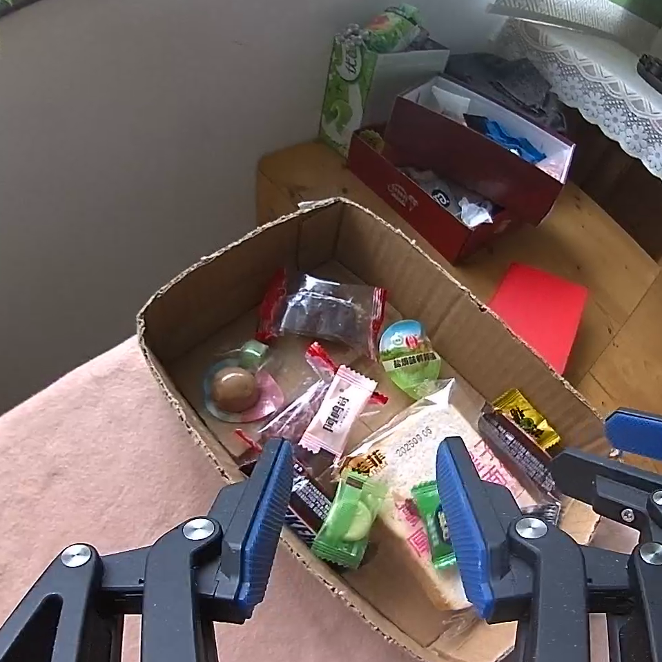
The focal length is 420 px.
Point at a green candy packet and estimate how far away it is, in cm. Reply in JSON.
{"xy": [348, 518], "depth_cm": 19.0}
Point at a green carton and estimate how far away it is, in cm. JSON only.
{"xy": [352, 79], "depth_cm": 65.8}
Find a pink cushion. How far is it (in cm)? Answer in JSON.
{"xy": [28, 467], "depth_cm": 20.2}
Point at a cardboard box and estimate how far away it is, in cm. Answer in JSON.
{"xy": [179, 295], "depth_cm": 22.6}
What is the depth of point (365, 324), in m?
0.272
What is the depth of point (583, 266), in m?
0.770
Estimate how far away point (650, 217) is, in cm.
107.3
